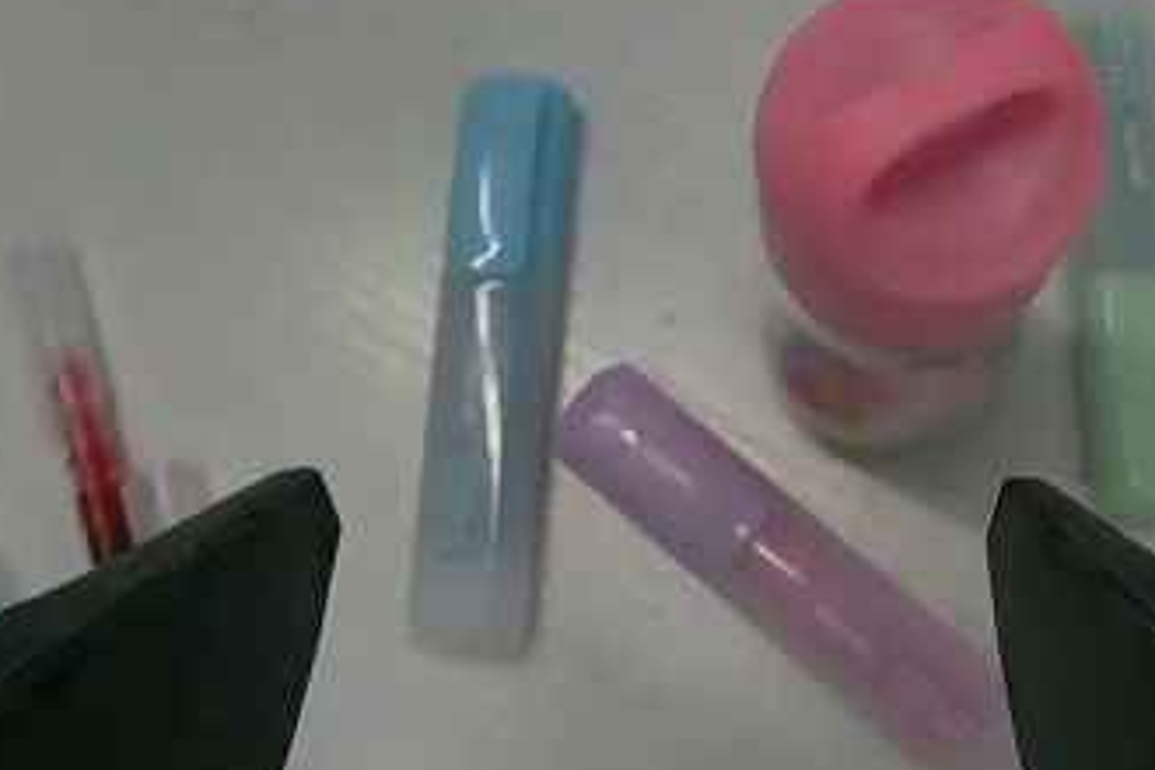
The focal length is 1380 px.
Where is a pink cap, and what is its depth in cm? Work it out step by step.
Position in the image: (929, 127)
Edge pixels: (757, 162), (1107, 162)
Size in the image = 1107 − 757 = 350 px
Real size ≈ 4.2 cm
Distance from the camera = focal length × real size / size in the image = 1380 × 4.2 / 350 = 16.6 cm
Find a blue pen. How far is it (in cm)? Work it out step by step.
Position in the image: (484, 477)
Edge pixels: (466, 656), (525, 78)
Size in the image = √((525 − 466)² + (656 − 78)²) = 581 px
Real size ≈ 11.8 cm
Distance from the camera = focal length × real size / size in the image = 1380 × 11.8 / 581 = 28.0 cm
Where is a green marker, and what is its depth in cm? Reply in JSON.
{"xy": [1146, 365], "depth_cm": 27.1}
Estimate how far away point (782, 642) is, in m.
0.267
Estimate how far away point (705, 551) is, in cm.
27.2
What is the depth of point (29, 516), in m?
0.285
